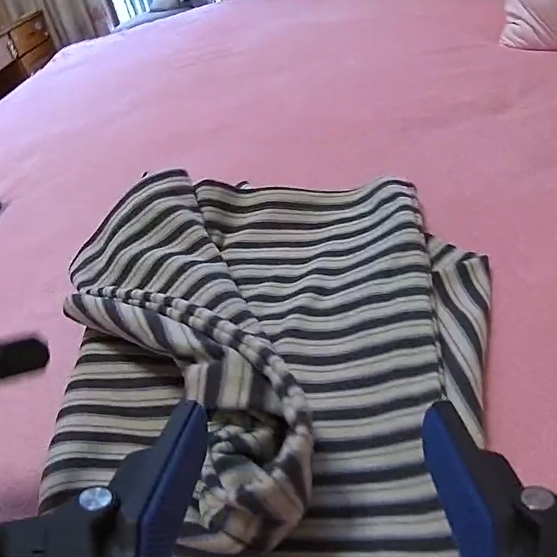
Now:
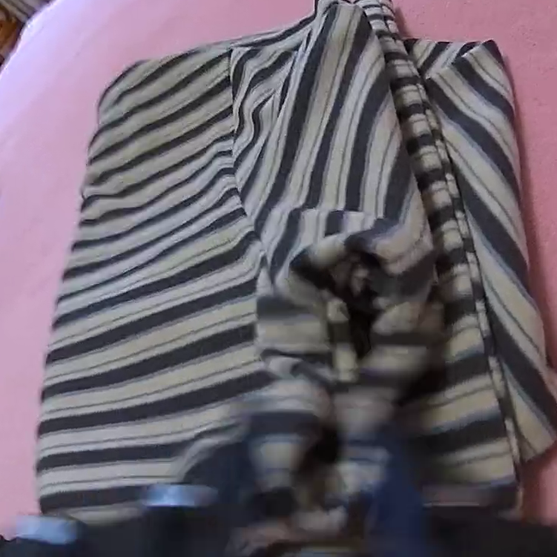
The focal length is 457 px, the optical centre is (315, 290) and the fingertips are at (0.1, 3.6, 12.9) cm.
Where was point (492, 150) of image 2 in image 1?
[471, 336]
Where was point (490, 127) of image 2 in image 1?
[472, 319]
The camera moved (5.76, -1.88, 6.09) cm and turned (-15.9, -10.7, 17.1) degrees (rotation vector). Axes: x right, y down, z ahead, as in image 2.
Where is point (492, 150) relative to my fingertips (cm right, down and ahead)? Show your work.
Match in image 1: (471, 336)
Lens distortion: noticeable, but triangulation still works here
Without the rotation = (471, 336) rotated by (15.9, 10.7, -17.1) degrees = (567, 140)
Shift in x = 567 - 492 = 75 px
Pixels from centre = 567 - 315 = 252 px
Depth = (focal length · move right - pixels from centre · move ahead) / shift = (457 · 5.76 - 252 · 6.09) / 75 = (2632.32 - 1534.68) / 75 = 1097.64 / 75 = 14.6 cm
Right of the camera ≈ 6.2 cm
Down from the camera ≈ -4.9 cm
From the fingertips = (right, down, depth) - fingertips = (6.2, -4.9, 14.6) - (0.1, 3.6, 12.9) = (6.1, -8.5, 1.7) cm
Would closing now pinch that exact spot? no
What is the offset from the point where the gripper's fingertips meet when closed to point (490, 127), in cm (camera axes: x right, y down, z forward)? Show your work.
Match in image 1: (472, 319)
Lens distortion: too large to triangulate
Depth by eye ≈ 16.2 cm
Right of the camera ≈ 6.9 cm
Down from the camera ≈ -6.4 cm
From the fingertips = (right, down, depth) - fingertips = (6.9, -6.4, 16.2) - (0.1, 3.6, 12.9) = (6.8, -10.0, 3.3) cm
Would closing now pinch that exact spot? no
